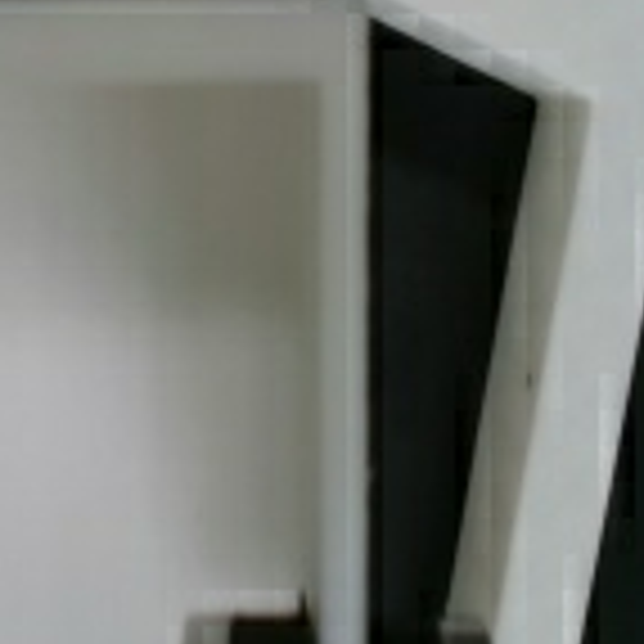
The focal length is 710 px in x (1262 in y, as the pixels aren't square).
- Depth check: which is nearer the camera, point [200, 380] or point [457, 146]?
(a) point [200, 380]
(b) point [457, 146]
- (a) point [200, 380]
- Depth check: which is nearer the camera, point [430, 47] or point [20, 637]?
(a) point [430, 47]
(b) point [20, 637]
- (b) point [20, 637]
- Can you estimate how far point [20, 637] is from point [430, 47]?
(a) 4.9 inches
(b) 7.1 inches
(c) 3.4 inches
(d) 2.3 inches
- (a) 4.9 inches
